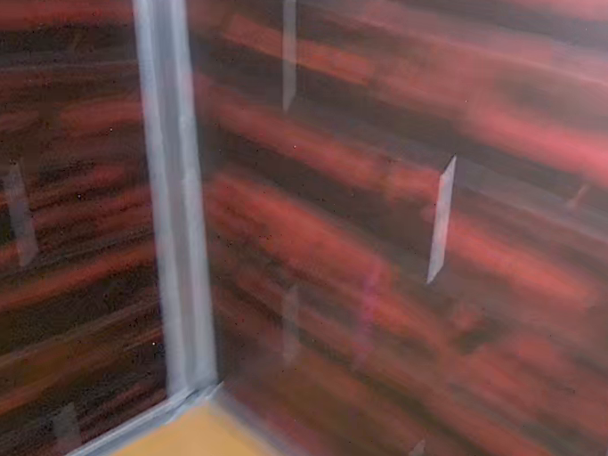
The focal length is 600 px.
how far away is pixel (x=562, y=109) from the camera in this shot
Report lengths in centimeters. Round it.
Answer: Roughly 46 cm from the viewpoint.
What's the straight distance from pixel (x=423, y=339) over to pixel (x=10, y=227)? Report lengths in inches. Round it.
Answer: ~20 in
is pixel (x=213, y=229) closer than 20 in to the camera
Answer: no
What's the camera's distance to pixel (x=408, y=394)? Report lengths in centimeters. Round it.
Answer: Around 69 cm.
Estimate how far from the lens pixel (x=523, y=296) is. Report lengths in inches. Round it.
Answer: Approximately 21 in.
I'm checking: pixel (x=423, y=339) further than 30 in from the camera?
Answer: no
